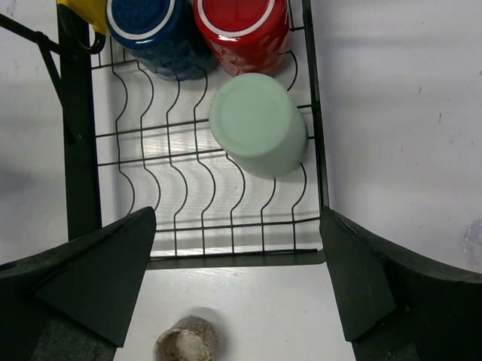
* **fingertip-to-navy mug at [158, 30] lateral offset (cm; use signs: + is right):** -8
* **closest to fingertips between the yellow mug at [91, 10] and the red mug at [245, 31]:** red mug
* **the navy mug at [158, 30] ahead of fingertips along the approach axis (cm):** 19
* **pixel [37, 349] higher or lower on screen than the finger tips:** lower
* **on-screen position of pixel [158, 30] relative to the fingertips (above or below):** above
